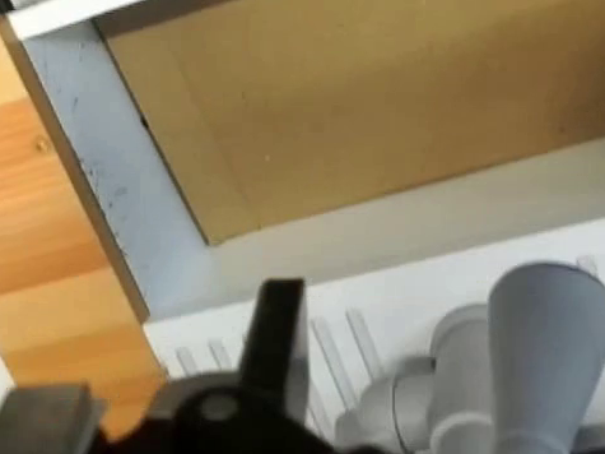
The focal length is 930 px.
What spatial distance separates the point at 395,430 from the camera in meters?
0.392

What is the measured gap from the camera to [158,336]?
489 millimetres

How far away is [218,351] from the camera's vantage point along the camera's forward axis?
482 mm

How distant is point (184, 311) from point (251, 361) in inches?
14.16

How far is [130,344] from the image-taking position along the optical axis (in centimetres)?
49.8

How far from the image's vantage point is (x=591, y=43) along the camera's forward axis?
453 mm

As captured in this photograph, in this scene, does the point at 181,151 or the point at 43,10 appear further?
the point at 181,151

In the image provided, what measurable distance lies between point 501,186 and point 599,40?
88mm

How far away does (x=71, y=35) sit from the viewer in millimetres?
487

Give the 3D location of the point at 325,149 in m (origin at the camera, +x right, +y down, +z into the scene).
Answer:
(0.013, -0.043, 0.517)

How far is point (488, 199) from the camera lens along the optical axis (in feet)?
1.517

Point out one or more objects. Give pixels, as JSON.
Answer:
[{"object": "faucet", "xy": [553, 344]}]

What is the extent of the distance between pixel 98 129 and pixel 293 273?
12.6cm

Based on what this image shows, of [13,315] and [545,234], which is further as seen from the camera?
[13,315]

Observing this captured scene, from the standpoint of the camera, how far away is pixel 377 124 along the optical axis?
50.2 cm

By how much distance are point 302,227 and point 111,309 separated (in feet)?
0.367

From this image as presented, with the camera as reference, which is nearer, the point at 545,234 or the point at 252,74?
the point at 545,234

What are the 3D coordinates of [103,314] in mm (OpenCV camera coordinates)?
(-101, 45, 494)
